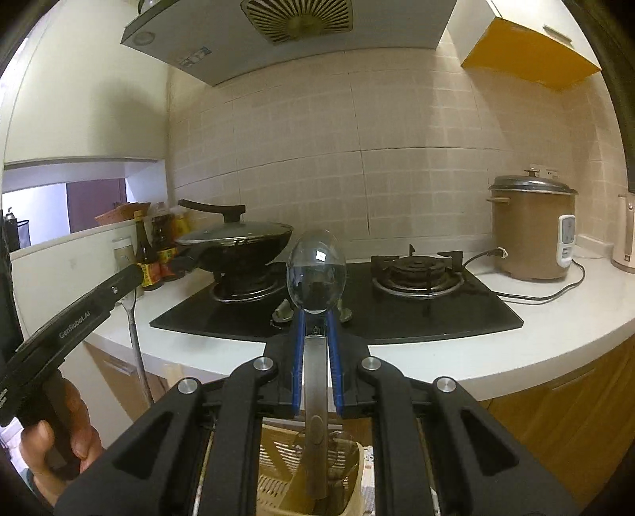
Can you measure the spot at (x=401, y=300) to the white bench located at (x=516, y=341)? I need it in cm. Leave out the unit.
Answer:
24.0
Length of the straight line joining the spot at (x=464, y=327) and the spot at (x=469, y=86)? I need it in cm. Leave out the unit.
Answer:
82.9
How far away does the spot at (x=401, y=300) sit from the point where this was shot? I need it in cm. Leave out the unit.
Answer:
45.1
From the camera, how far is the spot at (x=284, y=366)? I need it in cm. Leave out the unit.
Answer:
8.1
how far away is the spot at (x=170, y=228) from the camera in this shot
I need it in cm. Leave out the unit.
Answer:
80.1
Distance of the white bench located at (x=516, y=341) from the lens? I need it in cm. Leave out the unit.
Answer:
25.2
